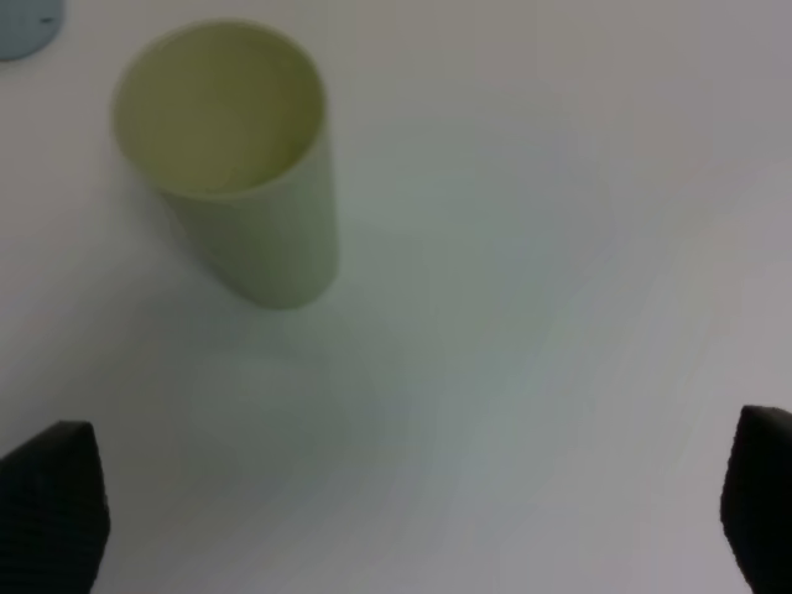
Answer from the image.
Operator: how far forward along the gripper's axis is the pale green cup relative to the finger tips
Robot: About 20.4 centimetres
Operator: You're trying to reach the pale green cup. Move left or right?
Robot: Left
